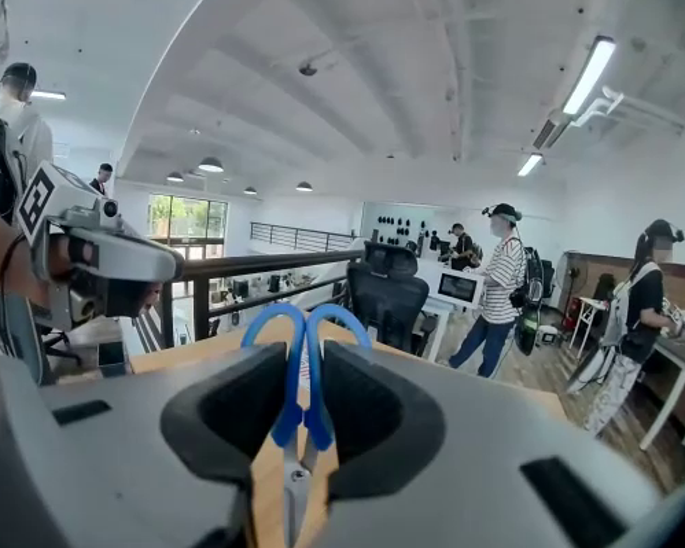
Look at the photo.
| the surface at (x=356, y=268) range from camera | 1.3 metres |
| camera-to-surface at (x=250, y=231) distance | 6.8 metres |
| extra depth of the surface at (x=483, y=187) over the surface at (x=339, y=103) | 1.4 metres |
